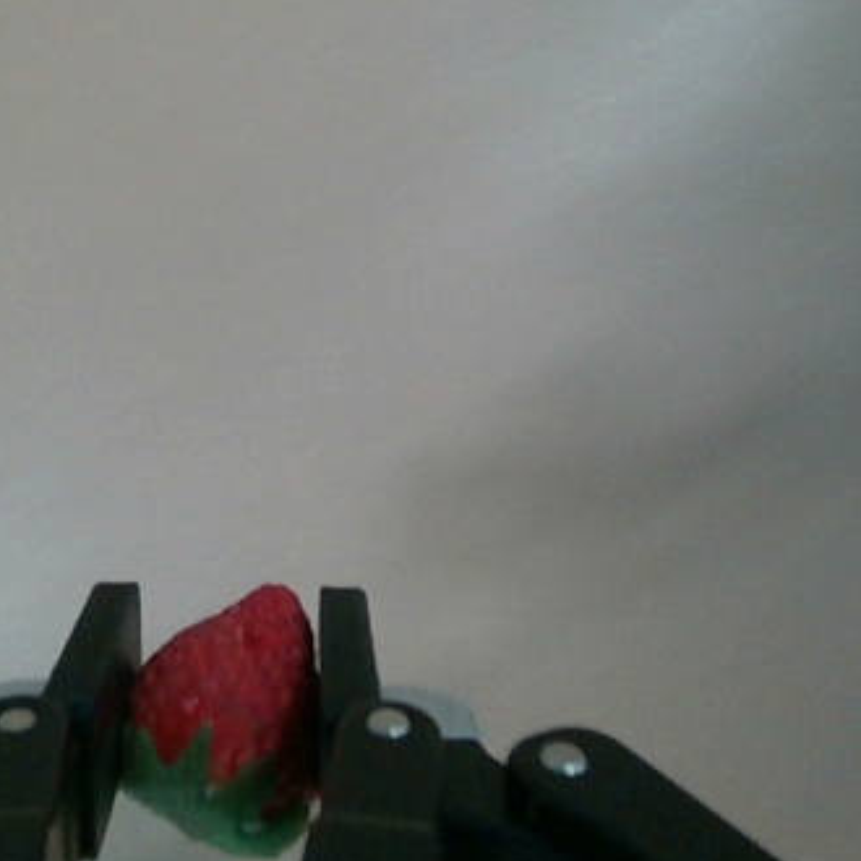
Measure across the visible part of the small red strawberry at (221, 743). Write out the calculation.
True size ≈ 3.1 cm
Edge pixels: (217, 847), (228, 607)
Apparent size = √((228 − 217)² + (847 − 607)²) = 240 px
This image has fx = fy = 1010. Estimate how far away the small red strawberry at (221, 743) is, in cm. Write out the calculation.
Depth = focal length × true size / apparent size = 1010 × 3.1 / 240 = 13.0 cm
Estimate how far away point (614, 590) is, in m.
0.243
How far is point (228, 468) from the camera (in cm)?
25.8
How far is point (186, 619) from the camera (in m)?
0.256
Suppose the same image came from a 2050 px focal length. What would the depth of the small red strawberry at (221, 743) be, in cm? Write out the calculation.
Depth = focal length × true size / apparent size = 2050 × 3.1 / 240 = 26.5 cm
